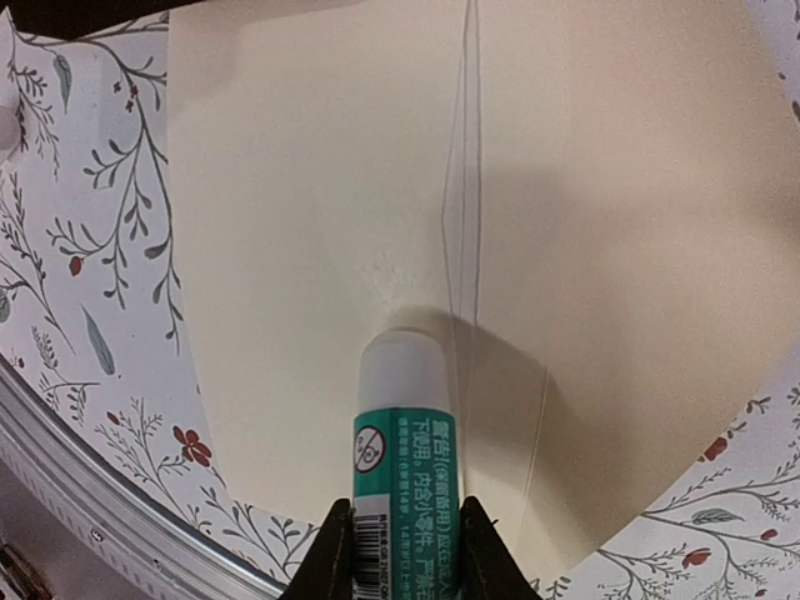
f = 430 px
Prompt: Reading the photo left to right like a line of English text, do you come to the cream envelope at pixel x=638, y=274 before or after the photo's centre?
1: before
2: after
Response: 2

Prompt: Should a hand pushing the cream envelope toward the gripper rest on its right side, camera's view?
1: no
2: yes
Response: 2

